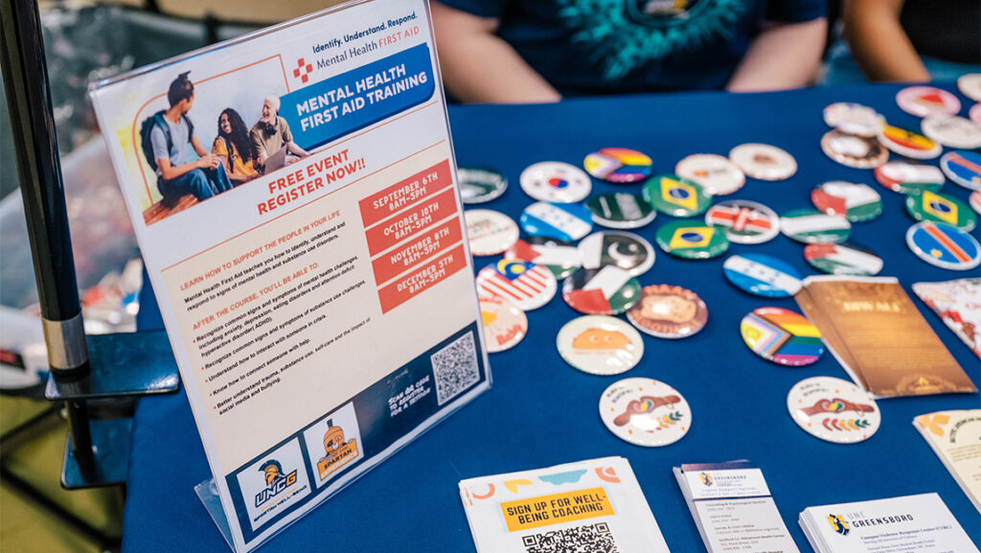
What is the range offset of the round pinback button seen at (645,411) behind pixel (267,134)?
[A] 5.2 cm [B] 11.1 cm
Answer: B
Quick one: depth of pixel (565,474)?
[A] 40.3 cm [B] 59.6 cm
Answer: B
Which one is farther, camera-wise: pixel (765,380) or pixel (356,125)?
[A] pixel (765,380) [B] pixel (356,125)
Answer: A
